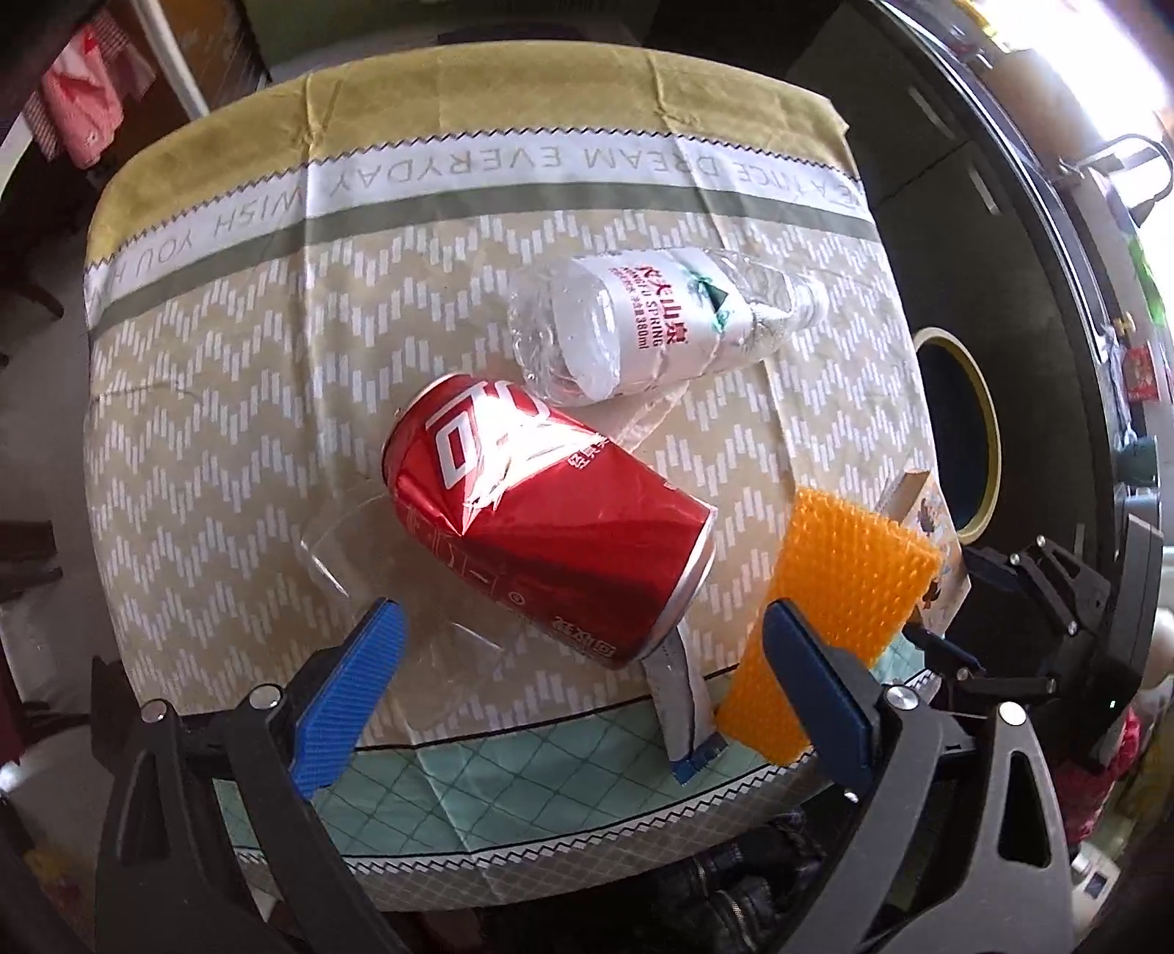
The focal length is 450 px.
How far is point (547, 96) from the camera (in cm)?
22.2
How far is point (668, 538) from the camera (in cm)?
12.8
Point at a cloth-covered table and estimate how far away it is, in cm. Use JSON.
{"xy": [219, 368], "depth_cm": 18.1}
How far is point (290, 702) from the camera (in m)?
0.067
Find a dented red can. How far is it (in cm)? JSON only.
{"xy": [542, 514], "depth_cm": 13.2}
